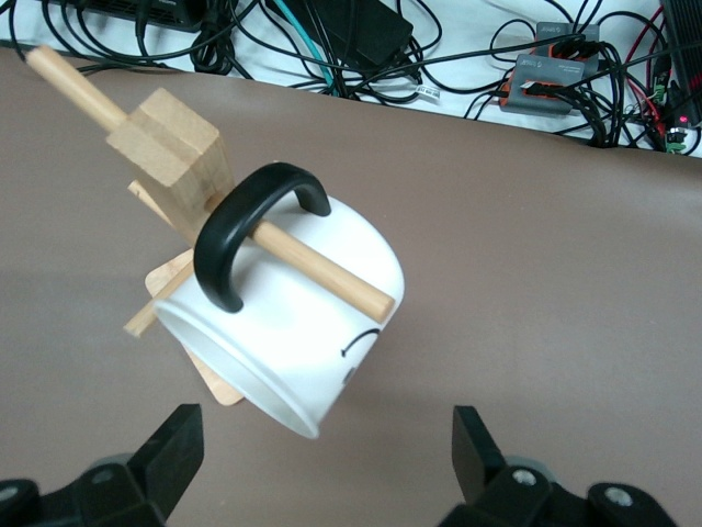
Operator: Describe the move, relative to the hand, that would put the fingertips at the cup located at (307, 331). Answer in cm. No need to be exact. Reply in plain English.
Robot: It's 1 cm left, 4 cm up and 1 cm forward.
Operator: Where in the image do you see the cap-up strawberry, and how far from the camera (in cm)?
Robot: I can't answer that: there isn't a cap-up strawberry in the photo.
